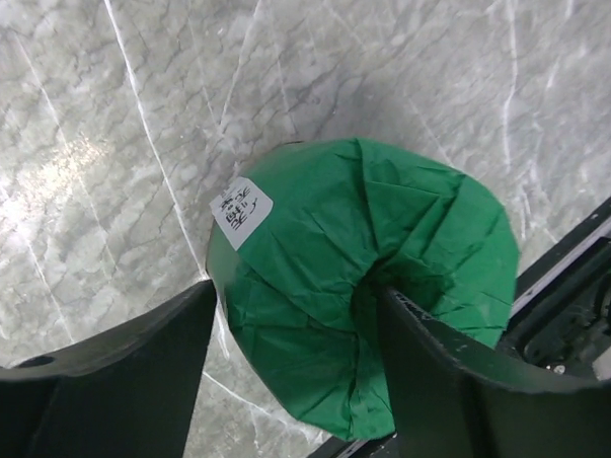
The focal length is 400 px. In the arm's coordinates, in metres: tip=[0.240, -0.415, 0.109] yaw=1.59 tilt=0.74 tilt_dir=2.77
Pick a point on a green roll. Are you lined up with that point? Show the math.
Green roll: pixel (327, 222)
Where the gripper would land, going straight down: (294, 292)
Offset right in the image ≈ 0.006 m
Offset up in the image ≈ 0.030 m
Image right, in the arm's axes = (cos(yaw), sin(yaw)) = (cos(1.59), sin(1.59)) = (-0.019, 1.000)
Image up, in the arm's axes = (-sin(yaw), cos(yaw)) = (-1.000, -0.019)
Move = offset right × image right + offset up × image up = 0.006 × (-0.019, 1.000) + 0.030 × (-1.000, -0.019) = (-0.030, 0.005) m
New position = tip + move = (0.240, -0.415) + (-0.030, 0.005) = (0.210, -0.410) m
Length of the move = √((-0.030)² + 0.005²) = 0.030 m
Lined up (within 0.02 m)? 0.030 ≥ 0.02, so no
